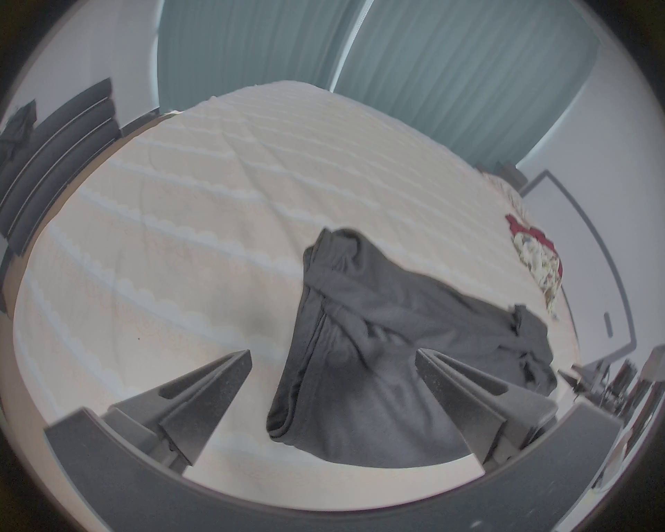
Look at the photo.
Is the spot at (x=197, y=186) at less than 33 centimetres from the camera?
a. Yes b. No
a
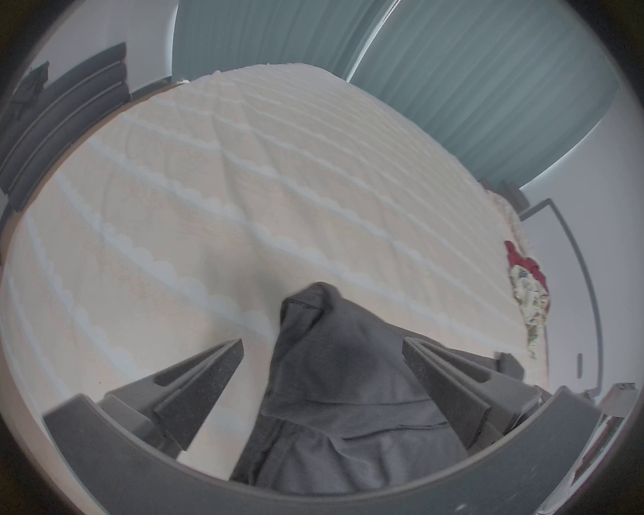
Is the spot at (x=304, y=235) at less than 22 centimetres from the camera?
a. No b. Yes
b
